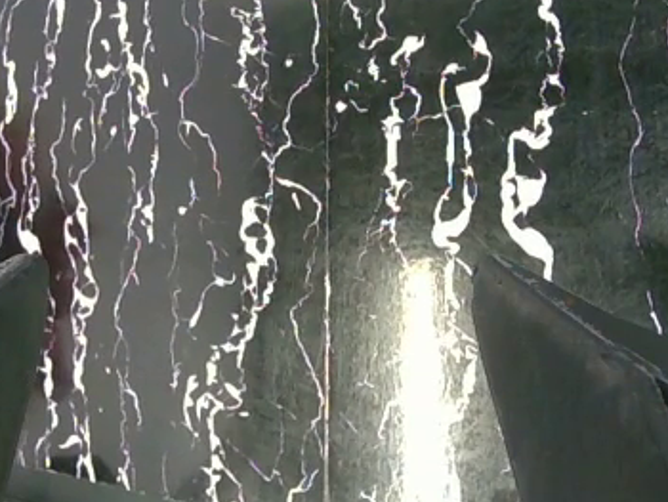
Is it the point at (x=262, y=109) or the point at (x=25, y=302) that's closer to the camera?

the point at (x=25, y=302)

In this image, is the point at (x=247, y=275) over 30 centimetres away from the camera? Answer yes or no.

yes

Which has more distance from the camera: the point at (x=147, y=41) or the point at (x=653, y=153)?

the point at (x=147, y=41)

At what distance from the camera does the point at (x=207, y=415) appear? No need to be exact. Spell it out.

fifty centimetres

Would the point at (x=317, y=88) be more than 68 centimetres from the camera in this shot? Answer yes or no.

no

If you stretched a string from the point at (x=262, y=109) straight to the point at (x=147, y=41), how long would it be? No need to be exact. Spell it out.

twelve centimetres

